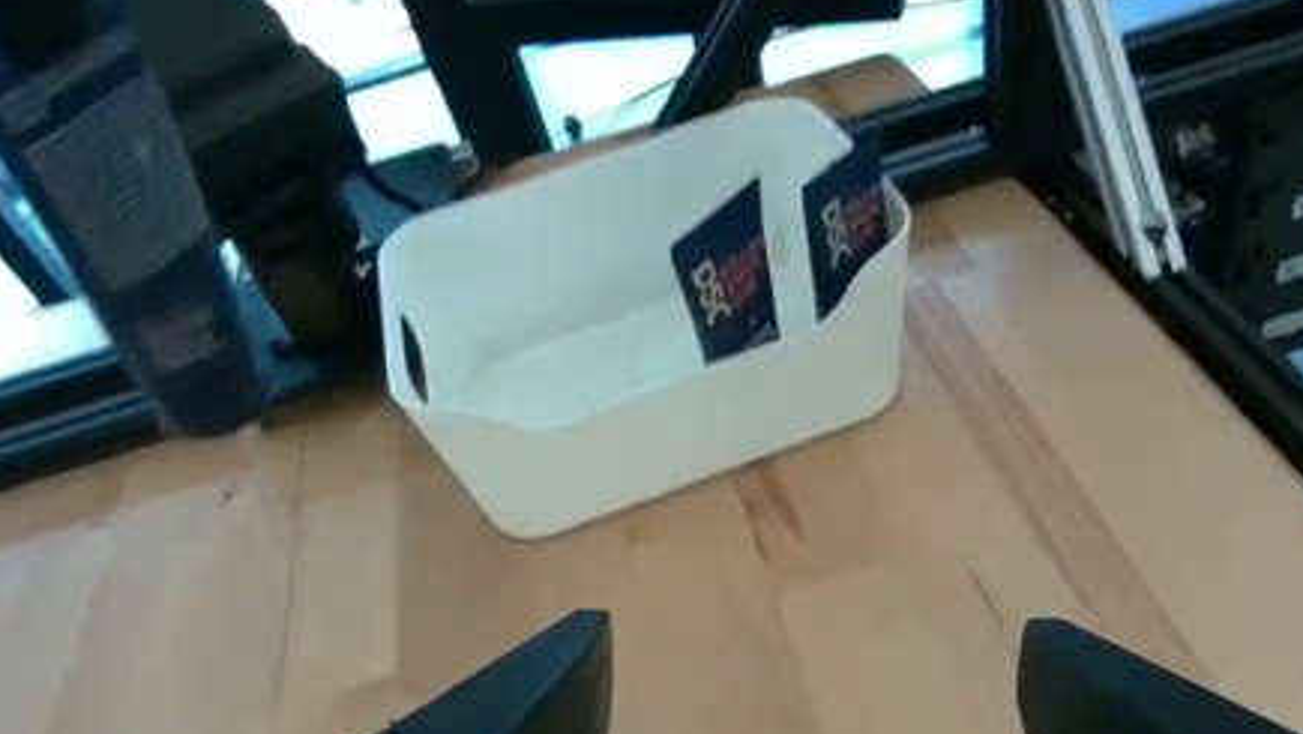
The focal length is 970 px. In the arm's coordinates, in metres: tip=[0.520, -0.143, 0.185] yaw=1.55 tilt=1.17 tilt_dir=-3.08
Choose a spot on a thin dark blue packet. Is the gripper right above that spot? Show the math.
Thin dark blue packet: pixel (720, 256)
Where the gripper would land: below the image
Error right in the image ≈ -0.027 m
Error up in the image ≈ 0.229 m
Image right, in the arm's axes = (cos(yaw), sin(yaw)) = (cos(1.55), sin(1.55)) = (0.021, 1.000)
Image up, in the arm's axes = (-sin(yaw), cos(yaw)) = (-1.000, 0.021)
Move = error right × image right + error up × image up = -0.027 × (0.021, 1.000) + 0.229 × (-1.000, 0.021) = (-0.230, -0.022) m
Goal = tip + move = (0.520, -0.143) + (-0.230, -0.022) = (0.290, -0.165) m
Distance to move = √((-0.230)² + (-0.022)²) = 0.231 m
Lined up (within 0.02 m)? 0.231 ≥ 0.02, so no
